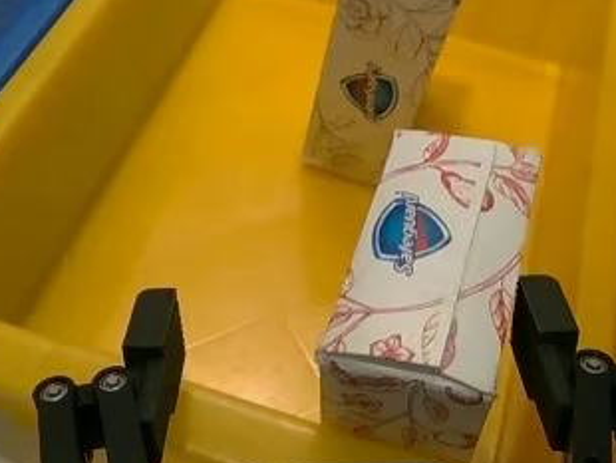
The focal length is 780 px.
### Tell me how far into the scene pixel (221, 199) sits, measured from the camera. Answer in a sentence.
I'd say 29.3 centimetres.

### I want to know how far pixel (428, 388) is from the camera. Answer in a sentence.
That's 14.5 centimetres.

### Give the depth of pixel (10, 130) relative to the camera. Tell me briefly.
21.8 centimetres or so.

